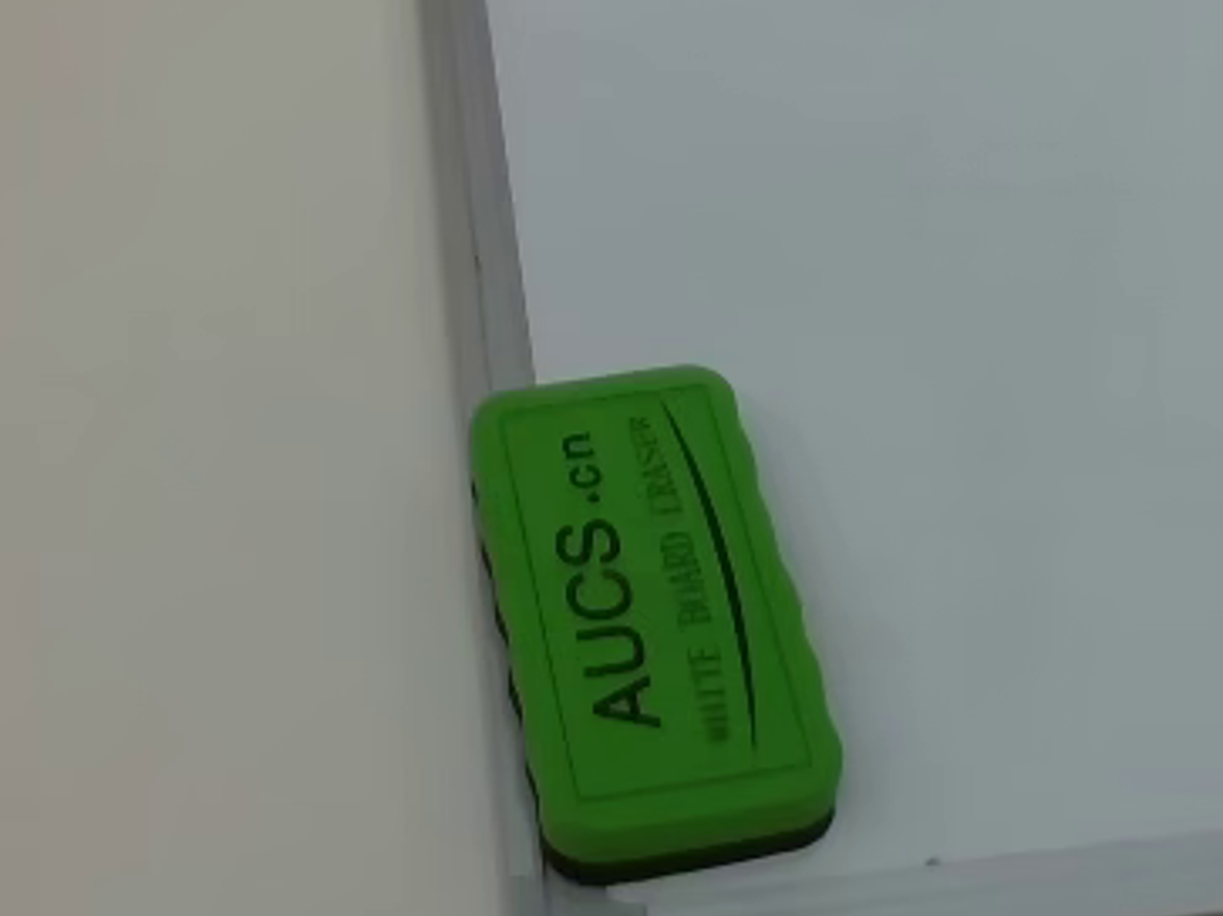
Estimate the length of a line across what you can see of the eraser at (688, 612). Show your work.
Actual size ≈ 6.0 cm
Endpoints: (503, 650), (797, 591)
Apparent size = √((797 - 503)² + (650 - 591)²) = 300 px
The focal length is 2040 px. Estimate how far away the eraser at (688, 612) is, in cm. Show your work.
Distance from the camera = focal length × actual size / apparent size = 2040 × 6.0 / 300 = 40.8 cm
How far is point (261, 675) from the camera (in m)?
0.427
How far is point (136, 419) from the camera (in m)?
0.465
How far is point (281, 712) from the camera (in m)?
0.421
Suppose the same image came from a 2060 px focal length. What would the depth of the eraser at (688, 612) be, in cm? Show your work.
Distance from the camera = focal length × actual size / apparent size = 2060 × 6.0 / 300 = 41.2 cm
